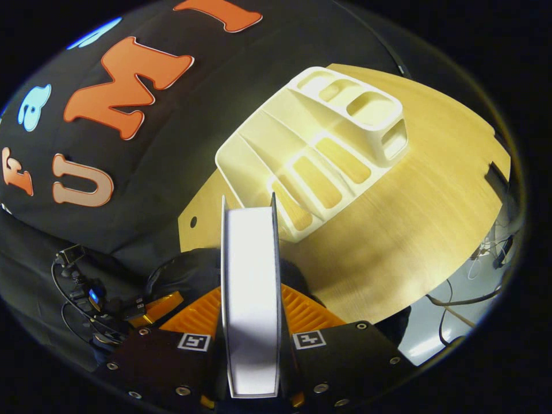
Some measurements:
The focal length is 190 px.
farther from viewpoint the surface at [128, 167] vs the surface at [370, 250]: surface at [128, 167]
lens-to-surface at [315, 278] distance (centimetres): 35.8
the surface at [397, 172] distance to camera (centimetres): 31.9
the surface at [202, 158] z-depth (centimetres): 64.2
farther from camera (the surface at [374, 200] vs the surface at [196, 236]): surface at [196, 236]
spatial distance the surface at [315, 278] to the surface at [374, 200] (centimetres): 21.5
